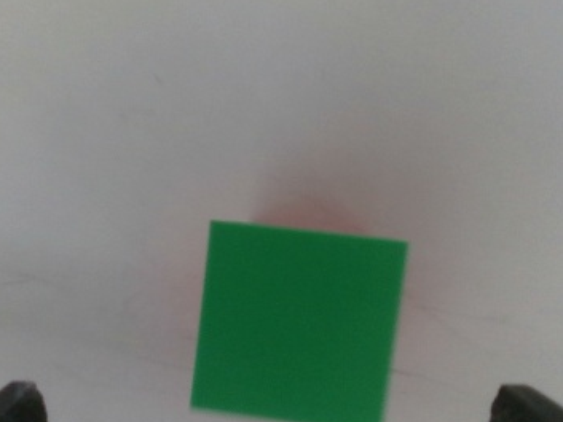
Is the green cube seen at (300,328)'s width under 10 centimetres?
Yes
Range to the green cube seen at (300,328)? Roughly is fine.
Approx. 18 centimetres
